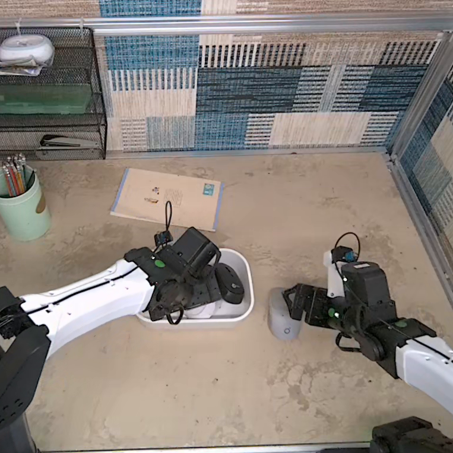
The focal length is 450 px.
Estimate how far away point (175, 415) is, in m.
0.82
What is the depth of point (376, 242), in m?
1.05
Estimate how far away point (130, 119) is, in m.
1.18
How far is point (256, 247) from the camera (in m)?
1.04
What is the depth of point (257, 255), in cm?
103.2
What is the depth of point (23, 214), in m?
1.00
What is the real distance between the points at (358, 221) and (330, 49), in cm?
41.3
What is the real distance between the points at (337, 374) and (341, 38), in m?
0.72
